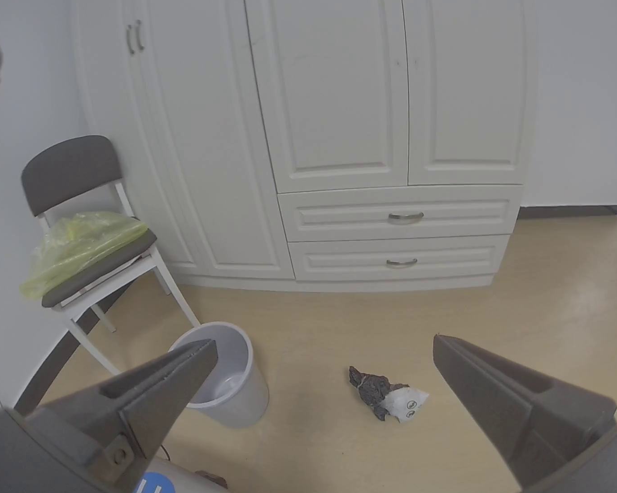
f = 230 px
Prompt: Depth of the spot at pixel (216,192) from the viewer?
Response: The picture puts the spot at pixel (216,192) at a depth of 74.4cm.

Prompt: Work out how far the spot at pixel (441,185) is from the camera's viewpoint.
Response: The estimated depth of the spot at pixel (441,185) from the camera is 59.8cm.

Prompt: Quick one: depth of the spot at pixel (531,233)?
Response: Looking through the camera, the spot at pixel (531,233) is about 99.3cm away.

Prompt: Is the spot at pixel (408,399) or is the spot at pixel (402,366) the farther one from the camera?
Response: Checking the spot at pixel (408,399) against the spot at pixel (402,366), the farther from the camera turns out to be the spot at pixel (402,366).

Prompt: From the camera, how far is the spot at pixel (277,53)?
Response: From the lens, the spot at pixel (277,53) is about 47.1cm away.

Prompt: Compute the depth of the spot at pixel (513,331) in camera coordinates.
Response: The range from the camera to the spot at pixel (513,331) is 61.0cm.

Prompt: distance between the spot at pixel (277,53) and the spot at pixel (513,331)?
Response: The actual distance between the spot at pixel (277,53) and the spot at pixel (513,331) is close to 112.7cm.

